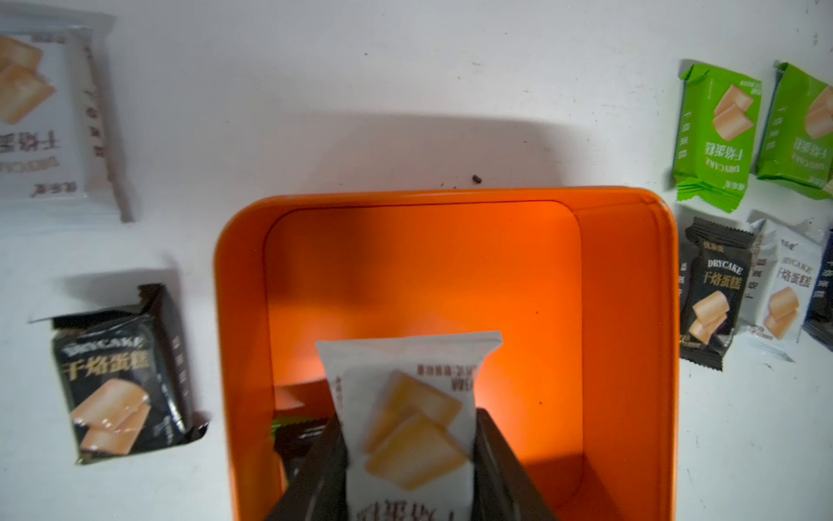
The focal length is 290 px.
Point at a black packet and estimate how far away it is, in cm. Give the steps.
Position in the image: (117, 348)
Endpoints: (112, 307), (144, 452)
Apparent size = sqrt((144 - 112)^2 + (452 - 307)^2) = 148 px
Actual size: about 6.4 cm
Distance from the camera = focal length * actual size / apparent size = 290 * 6.4 / 148 = 12.5 cm
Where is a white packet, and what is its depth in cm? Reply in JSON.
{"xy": [400, 382], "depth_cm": 7.8}
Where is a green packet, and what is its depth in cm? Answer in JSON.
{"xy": [721, 98], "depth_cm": 17.9}
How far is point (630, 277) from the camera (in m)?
0.15
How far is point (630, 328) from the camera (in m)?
0.15
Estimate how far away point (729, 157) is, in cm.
18.2
